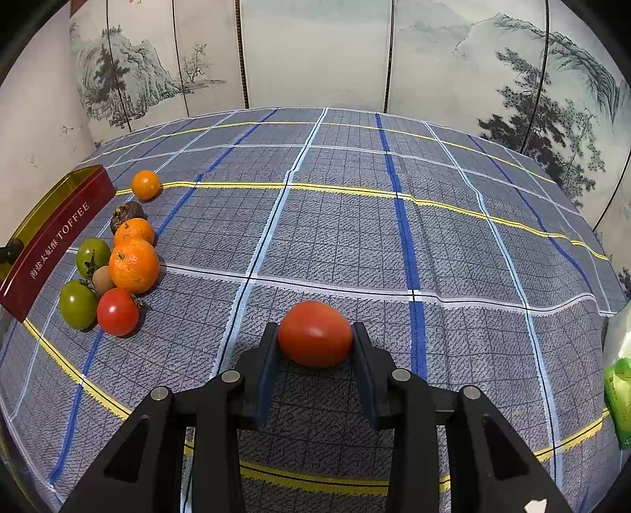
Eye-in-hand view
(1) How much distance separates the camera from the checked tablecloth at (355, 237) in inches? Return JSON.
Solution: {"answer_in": 6.9}
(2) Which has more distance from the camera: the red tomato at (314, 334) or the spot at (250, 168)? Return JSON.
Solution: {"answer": "spot at (250, 168)"}
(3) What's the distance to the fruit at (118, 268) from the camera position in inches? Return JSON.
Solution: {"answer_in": 4.8}
